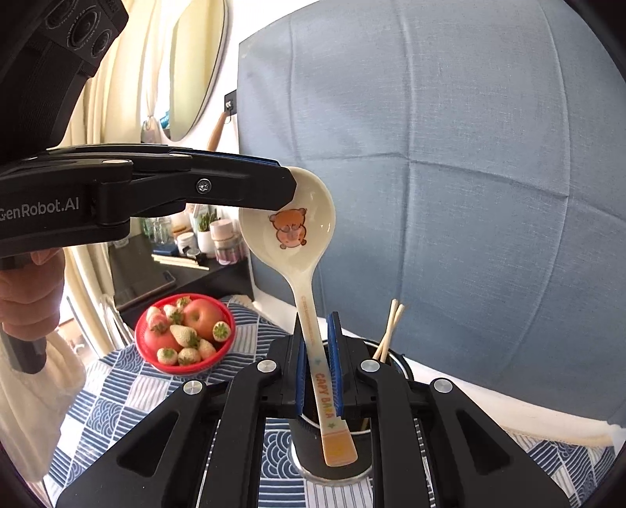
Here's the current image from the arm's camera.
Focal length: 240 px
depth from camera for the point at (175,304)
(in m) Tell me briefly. Approximately 0.399 m.
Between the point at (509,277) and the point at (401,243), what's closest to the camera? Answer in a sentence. The nearer one is the point at (509,277).
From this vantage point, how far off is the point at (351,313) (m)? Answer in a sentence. I'd estimate 0.418 m.
